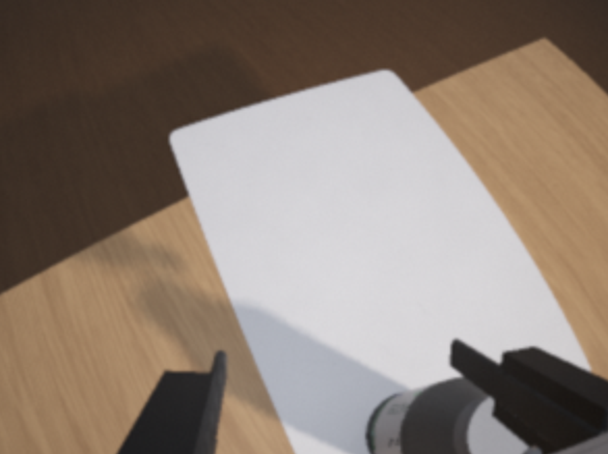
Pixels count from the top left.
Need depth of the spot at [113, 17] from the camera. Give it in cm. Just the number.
158.2

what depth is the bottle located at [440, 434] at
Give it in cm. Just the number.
14.3

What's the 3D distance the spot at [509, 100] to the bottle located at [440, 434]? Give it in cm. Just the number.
35.6

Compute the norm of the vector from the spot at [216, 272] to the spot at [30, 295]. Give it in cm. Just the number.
14.4

